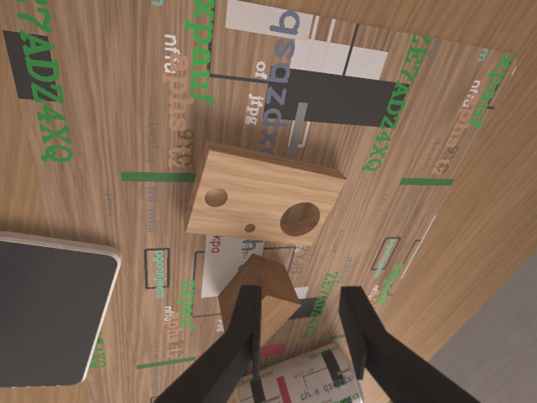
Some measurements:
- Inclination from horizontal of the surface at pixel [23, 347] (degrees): 0
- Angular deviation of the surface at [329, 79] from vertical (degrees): 90
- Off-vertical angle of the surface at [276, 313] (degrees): 90
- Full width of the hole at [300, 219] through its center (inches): 1.2
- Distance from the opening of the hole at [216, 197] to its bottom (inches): 0.2
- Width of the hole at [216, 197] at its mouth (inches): 0.6
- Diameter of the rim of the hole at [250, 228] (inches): 0.3
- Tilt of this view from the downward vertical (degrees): 38
